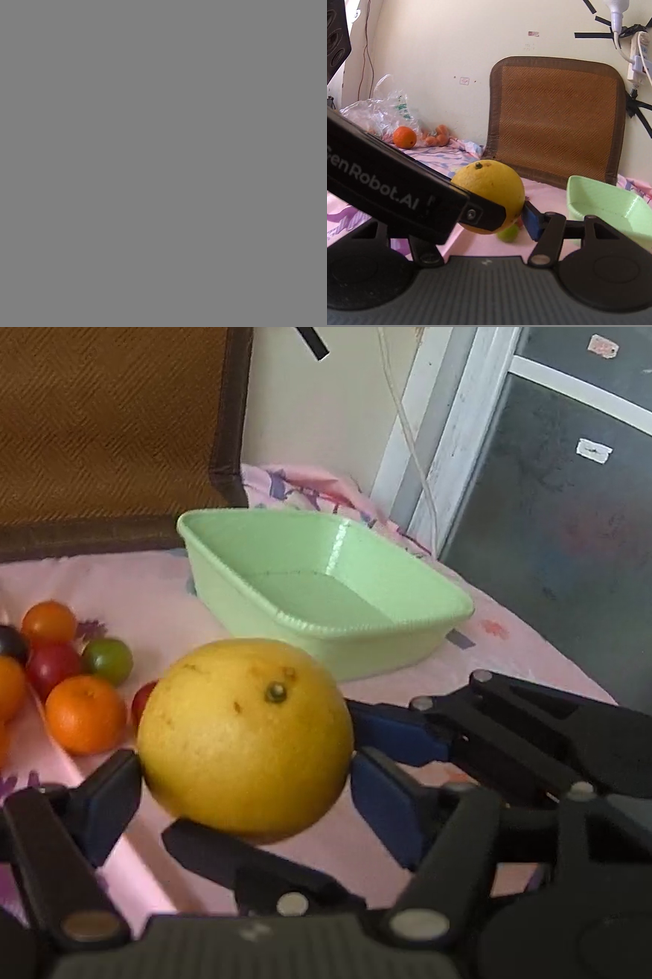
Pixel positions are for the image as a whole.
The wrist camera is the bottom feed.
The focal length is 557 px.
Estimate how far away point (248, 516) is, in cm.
42.5
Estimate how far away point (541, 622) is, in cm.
58.9
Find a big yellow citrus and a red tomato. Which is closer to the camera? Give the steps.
Big yellow citrus: pixel (244, 740), depth ≈ 13.3 cm
Red tomato: pixel (53, 664), depth ≈ 26.3 cm
Compare the depths: 13.3 < 26.3
Closer: big yellow citrus
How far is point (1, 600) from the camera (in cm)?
33.5
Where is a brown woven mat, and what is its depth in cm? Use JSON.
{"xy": [38, 363], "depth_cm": 39.5}
